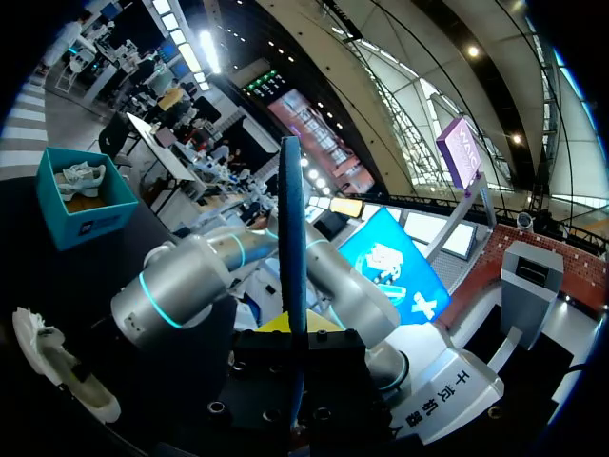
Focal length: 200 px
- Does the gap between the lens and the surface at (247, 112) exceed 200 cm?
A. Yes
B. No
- A
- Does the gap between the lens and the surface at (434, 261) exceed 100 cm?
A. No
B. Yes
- B
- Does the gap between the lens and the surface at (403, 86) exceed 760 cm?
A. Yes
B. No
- B
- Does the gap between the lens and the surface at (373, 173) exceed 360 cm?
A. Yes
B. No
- A
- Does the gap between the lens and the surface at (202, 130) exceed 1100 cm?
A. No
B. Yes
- A
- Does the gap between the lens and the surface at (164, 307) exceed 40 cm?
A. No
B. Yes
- A
